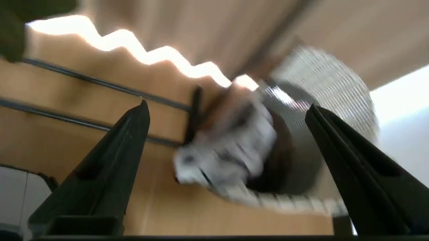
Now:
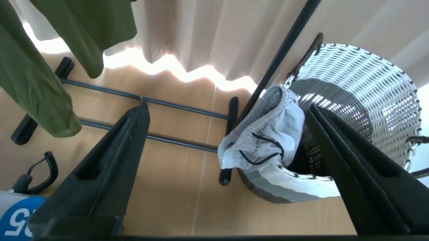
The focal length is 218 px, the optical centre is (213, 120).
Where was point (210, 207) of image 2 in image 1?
[164, 206]
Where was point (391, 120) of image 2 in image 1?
hidden
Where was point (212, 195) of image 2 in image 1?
[167, 193]
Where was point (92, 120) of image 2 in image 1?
[21, 103]
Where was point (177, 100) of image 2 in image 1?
[134, 85]
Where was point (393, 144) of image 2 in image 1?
hidden
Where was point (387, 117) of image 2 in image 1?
hidden
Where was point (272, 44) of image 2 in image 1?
[246, 36]
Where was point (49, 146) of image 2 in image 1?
out of view
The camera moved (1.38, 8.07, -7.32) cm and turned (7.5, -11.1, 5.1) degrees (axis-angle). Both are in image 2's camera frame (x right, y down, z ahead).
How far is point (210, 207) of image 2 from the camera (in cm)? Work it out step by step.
Match in image 1: (164, 206)
Lens distortion: small
Corrected for the turn = (164, 206) rotated by (-7.5, 11.1, -5.1) degrees = (215, 241)
Shift in y = 241 - 207 = 34 px
Pixels from centre = 241 - 120 = 121 px
Depth = (focal length × move down - pixels from centre × move ahead) / shift = (218 × 8.07 - 121 × (-7.32)) / 34 = (1759.26 - (-885.72)) / 34 = 2644.98 / 34 = 77.8 cm
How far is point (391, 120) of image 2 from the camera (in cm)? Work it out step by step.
Match in image 1: hidden, so can't triangulate
Depth by eye ≈ 62.7 cm
